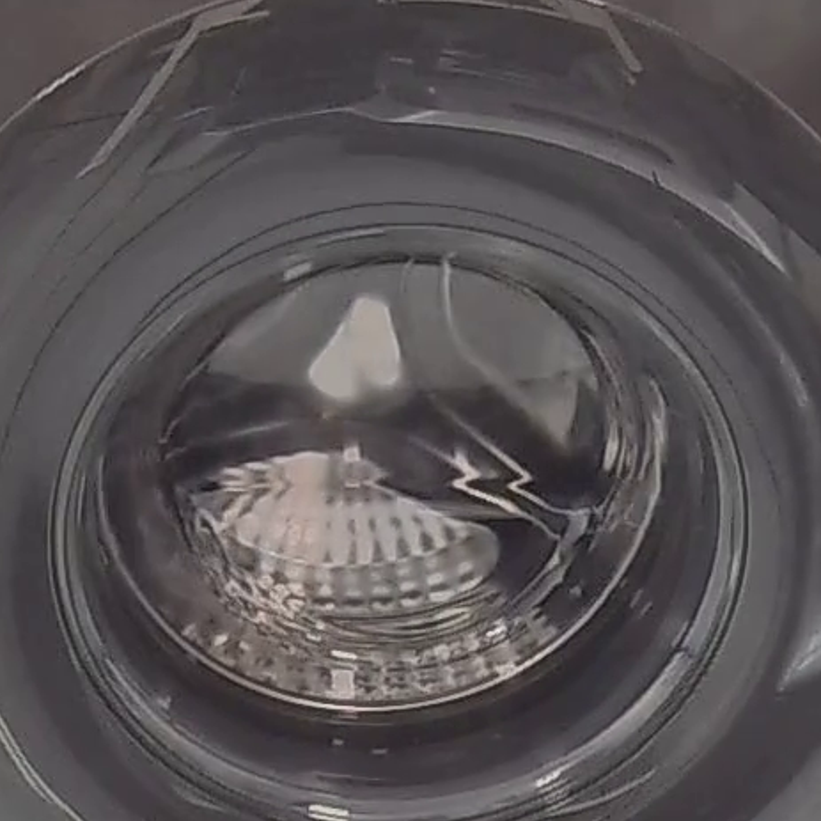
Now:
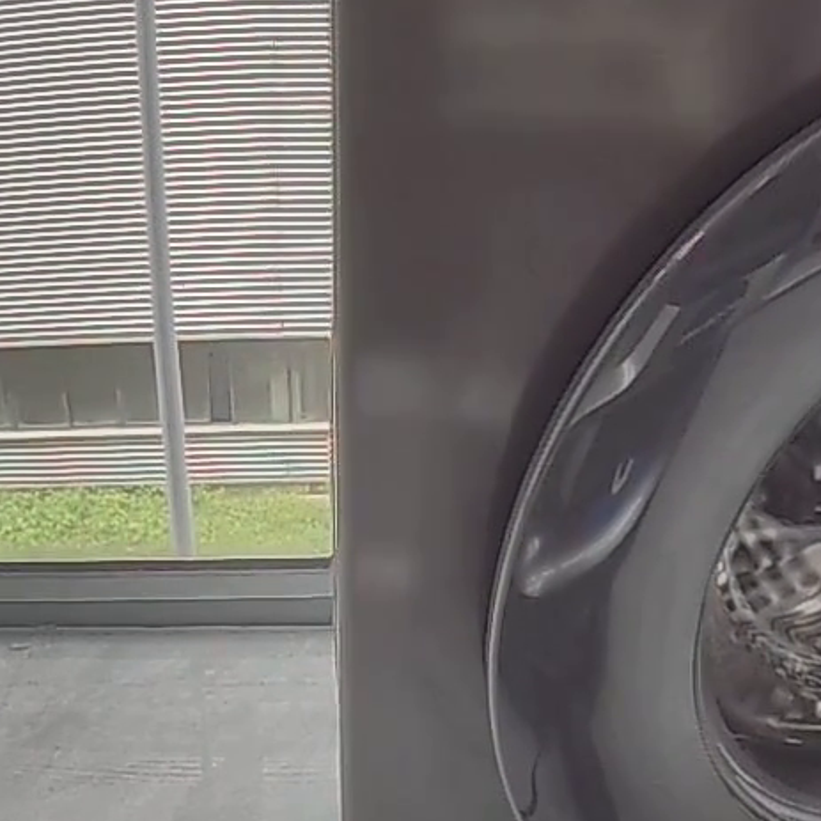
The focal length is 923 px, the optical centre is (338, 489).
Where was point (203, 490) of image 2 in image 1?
out of view
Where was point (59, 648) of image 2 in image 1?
out of view
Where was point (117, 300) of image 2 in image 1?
out of view
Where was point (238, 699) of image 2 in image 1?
hidden
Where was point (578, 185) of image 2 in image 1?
out of view
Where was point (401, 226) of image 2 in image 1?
out of view
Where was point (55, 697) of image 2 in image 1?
out of view
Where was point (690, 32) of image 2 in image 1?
out of view
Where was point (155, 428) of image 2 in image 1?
out of view
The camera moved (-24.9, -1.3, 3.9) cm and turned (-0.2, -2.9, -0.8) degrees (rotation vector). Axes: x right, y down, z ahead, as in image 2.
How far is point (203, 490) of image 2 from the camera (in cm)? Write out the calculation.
In image 1: out of view, so can't triangulate
Estimated depth ≈ 120.0 cm
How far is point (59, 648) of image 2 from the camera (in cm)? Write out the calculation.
In image 1: out of view, so can't triangulate
Estimated depth ≈ 115.8 cm
